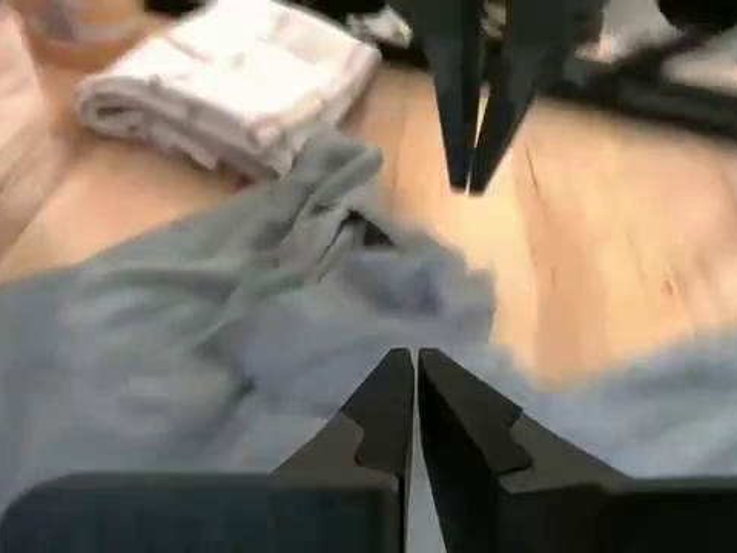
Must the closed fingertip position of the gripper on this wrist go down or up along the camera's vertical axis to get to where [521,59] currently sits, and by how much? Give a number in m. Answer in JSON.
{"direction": "up", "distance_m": 0.098}

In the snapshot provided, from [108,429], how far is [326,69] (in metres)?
0.281

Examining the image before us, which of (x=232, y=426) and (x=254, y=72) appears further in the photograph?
(x=254, y=72)

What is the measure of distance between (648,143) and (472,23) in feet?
1.052

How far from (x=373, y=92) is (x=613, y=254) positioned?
0.224m

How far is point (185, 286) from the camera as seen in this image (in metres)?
0.232

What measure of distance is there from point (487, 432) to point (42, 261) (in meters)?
0.254

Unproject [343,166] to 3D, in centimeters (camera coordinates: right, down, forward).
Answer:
(-1.5, -6.4, 29.2)

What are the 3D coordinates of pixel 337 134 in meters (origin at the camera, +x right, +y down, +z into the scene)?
(-0.020, -0.088, 0.310)

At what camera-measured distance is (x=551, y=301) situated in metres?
0.287

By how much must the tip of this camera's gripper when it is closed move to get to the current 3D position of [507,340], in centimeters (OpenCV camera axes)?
(6.3, 1.3, 15.4)

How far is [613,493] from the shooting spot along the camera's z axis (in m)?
0.035

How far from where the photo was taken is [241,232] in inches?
10.26

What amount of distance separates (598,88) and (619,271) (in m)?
0.203

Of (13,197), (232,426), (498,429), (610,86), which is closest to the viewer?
(498,429)

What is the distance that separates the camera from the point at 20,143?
0.975 feet

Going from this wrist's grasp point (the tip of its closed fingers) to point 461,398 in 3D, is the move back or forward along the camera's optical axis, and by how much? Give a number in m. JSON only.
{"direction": "back", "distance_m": 0.031}

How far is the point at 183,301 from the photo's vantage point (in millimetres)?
228

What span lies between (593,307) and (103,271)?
261mm

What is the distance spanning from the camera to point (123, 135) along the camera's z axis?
312mm

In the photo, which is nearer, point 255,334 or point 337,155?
point 255,334

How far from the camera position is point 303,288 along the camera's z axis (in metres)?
0.234

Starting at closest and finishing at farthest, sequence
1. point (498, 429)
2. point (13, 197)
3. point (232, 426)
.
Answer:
point (498, 429)
point (232, 426)
point (13, 197)

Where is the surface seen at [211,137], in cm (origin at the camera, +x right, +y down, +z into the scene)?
(-9.2, -8.1, 29.0)

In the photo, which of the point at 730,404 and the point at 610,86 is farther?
the point at 610,86

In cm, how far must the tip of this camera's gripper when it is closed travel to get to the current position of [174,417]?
12.4

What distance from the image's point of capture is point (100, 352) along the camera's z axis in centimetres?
20.5
